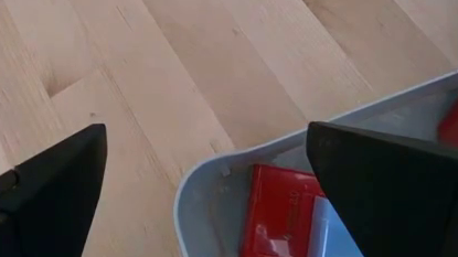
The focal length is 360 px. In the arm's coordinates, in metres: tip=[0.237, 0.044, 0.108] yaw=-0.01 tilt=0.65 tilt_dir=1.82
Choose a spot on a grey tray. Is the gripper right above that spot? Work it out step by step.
Grey tray: pixel (405, 114)
Spot straight below the gripper: (222, 150)
Offset right in the image ≈ 0.105 m
Offset up in the image ≈ 0.025 m
Image right, in the arm's axes = (cos(yaw), sin(yaw)) = (cos(-0.01), sin(-0.01)) = (1.000, -0.010)
Image up, in the arm's axes = (-sin(yaw), cos(yaw)) = (0.010, 1.000)
Move = offset right × image right + offset up × image up = 0.105 × (1.000, -0.010) + 0.025 × (0.010, 1.000) = (0.105, 0.024) m
Goal = tip + move = (0.237, 0.044) + (0.105, 0.024) = (0.342, 0.068) m
Distance to move = √(0.105² + 0.024²) = 0.108 m
Lined up (within 0.02 m)? 0.108 ≥ 0.02, so no
